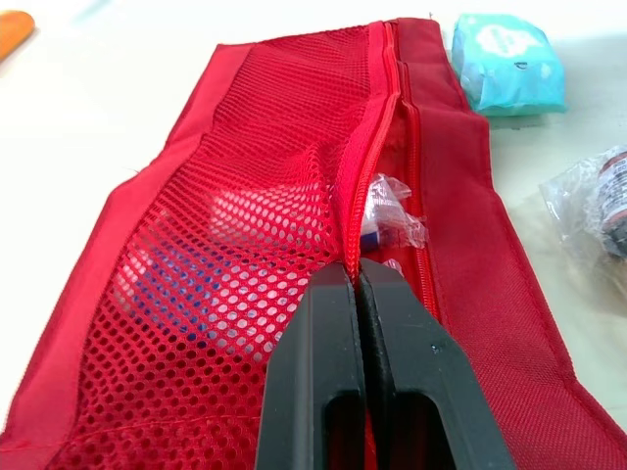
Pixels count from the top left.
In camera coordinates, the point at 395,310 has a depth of 0.069 meters.
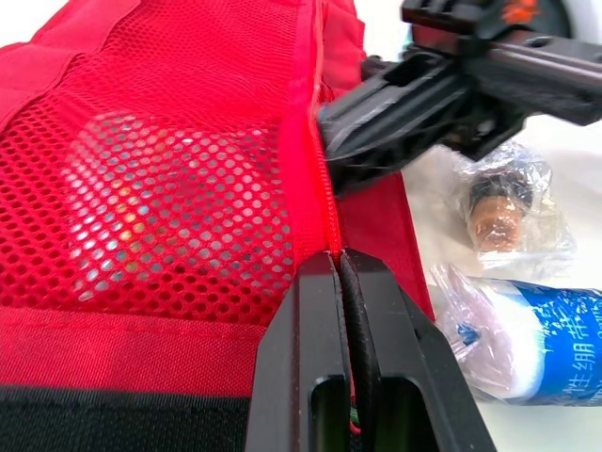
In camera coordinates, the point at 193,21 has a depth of 0.181 meters.
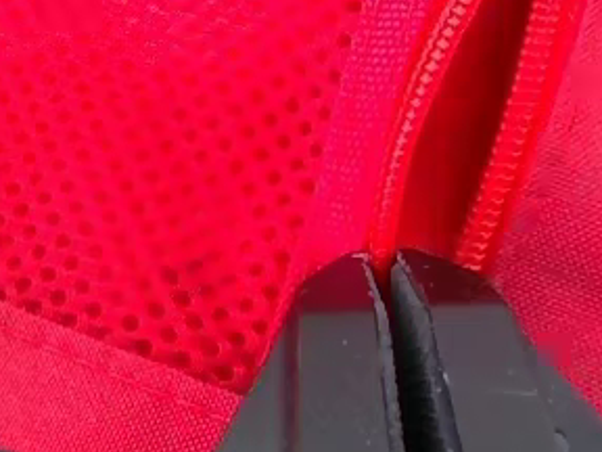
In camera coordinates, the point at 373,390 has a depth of 0.068 meters.
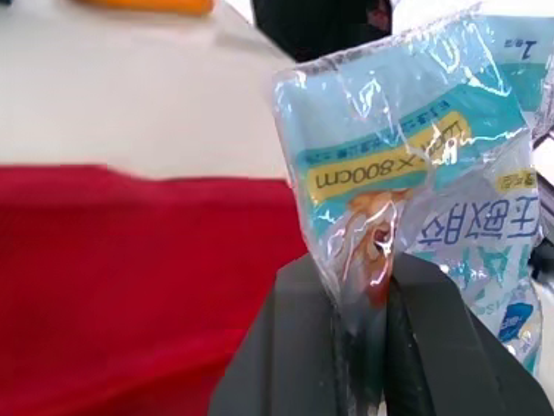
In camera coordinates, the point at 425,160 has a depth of 0.089 meters.
